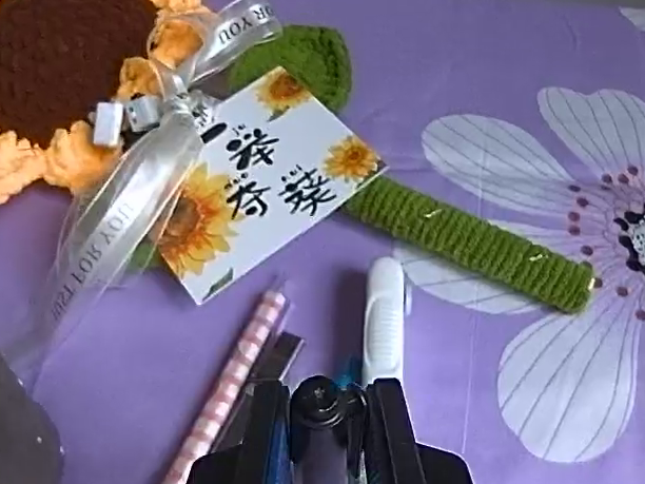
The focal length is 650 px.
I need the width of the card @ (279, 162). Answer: 10.7cm.
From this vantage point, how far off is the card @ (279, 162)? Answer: 30.9cm.
